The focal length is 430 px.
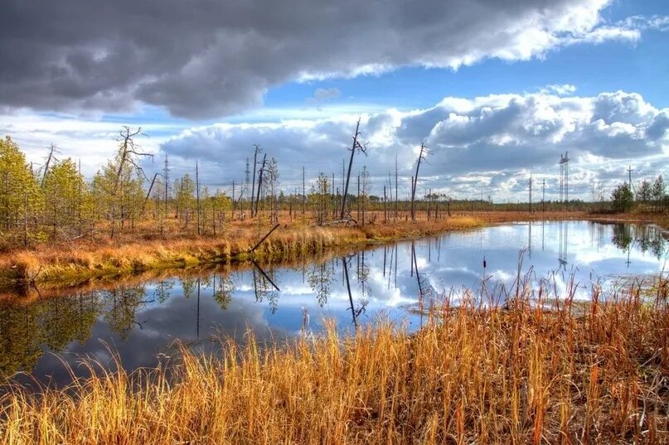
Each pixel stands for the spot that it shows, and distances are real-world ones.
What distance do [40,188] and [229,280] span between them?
605 inches

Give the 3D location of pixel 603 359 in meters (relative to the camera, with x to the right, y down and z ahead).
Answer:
(3.34, 1.70, 5.40)

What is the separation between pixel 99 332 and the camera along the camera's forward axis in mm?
12258

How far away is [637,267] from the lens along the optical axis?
68.8 feet

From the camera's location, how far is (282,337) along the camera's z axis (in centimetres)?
1083

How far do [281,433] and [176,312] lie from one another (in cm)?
1093

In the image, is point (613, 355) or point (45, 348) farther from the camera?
point (45, 348)

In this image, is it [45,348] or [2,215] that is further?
[2,215]

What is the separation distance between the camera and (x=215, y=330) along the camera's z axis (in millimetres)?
12125

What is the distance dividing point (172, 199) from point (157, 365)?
7235cm

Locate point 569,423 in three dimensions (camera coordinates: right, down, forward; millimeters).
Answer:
(2317, 1974, 4270)

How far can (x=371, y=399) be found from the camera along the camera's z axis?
564cm

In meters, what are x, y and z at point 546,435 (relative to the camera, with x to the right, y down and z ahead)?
(2.00, 2.01, 4.09)

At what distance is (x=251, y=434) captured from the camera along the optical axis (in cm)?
455

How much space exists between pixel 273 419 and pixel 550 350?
378 cm

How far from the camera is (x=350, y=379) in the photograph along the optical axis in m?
5.56

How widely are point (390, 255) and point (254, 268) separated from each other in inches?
388

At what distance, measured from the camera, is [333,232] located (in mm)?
36031

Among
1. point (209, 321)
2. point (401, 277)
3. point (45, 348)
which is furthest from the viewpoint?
point (401, 277)

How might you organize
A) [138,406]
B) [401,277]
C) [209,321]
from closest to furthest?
1. [138,406]
2. [209,321]
3. [401,277]

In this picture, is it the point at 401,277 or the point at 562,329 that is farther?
the point at 401,277

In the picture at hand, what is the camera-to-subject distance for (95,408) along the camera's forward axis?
14.7 ft

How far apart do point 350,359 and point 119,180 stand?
29.3 meters
